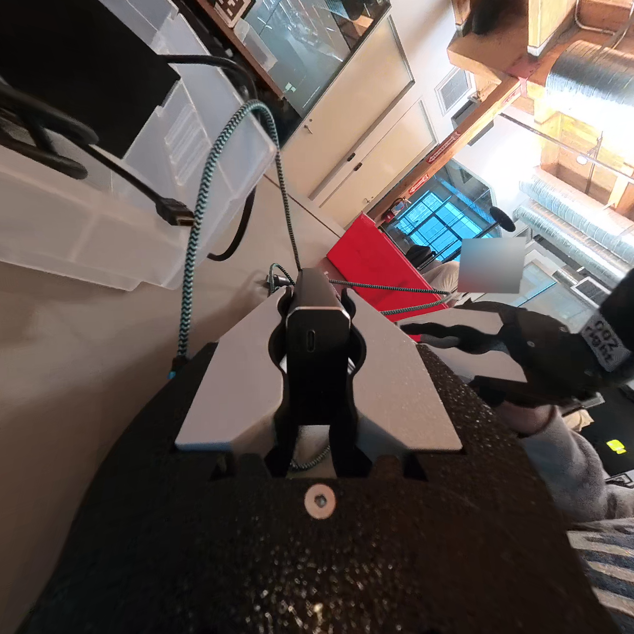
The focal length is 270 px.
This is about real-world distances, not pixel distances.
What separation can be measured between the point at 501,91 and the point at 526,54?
0.395 metres

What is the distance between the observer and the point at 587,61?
2.071m

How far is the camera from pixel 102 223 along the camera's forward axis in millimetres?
93

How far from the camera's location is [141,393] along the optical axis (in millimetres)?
112

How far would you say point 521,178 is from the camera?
4.301 metres

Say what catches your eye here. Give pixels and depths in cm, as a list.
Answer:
- long black USB hub [317,329]: 9.6 cm

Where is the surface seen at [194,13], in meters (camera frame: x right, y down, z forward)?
(-0.564, -1.402, 1.227)

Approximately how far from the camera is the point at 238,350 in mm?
90

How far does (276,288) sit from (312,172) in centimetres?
470.3

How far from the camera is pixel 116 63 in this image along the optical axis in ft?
0.528

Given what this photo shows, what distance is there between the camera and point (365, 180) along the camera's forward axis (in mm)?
4841

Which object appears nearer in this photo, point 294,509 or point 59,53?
point 294,509

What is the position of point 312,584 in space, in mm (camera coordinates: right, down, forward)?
(-1, 41, 40)

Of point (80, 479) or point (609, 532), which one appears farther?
point (609, 532)

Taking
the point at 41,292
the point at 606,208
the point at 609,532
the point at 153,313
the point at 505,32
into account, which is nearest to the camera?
the point at 41,292

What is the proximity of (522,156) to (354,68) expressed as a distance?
2.829 metres

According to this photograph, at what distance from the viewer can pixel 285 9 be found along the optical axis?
282.6cm

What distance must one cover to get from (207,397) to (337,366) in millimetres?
47
